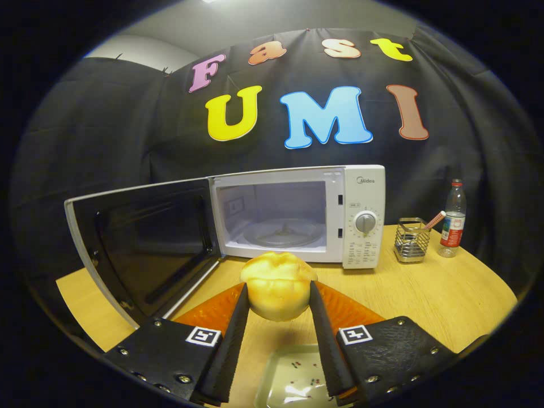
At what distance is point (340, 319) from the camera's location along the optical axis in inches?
3.04

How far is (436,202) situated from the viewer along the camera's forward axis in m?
0.538

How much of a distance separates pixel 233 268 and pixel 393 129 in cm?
76.2

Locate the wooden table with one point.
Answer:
(440, 294)

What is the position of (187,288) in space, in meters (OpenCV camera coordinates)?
(-0.168, 0.187, 0.301)

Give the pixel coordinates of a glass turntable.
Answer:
(284, 233)

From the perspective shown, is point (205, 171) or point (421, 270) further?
point (205, 171)

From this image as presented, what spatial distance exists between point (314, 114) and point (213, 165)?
19.98 inches

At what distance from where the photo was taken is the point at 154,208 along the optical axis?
250mm

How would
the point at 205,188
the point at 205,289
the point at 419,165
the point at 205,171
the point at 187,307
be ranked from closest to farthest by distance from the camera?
the point at 187,307
the point at 205,289
the point at 205,188
the point at 419,165
the point at 205,171

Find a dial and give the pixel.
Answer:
(365,223)

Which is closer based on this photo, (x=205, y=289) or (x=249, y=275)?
(x=249, y=275)

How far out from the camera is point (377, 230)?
312mm

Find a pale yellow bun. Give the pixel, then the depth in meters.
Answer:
[278, 286], 0.125 meters

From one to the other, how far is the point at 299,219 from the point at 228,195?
0.276 meters

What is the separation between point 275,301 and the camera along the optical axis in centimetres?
11.8

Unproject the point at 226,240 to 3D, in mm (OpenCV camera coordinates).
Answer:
(-119, 108, 465)

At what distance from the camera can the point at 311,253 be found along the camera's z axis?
411 mm

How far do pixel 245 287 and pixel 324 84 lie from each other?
0.823 metres

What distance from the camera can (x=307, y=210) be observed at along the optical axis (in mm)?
648

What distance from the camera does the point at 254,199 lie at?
2.148ft
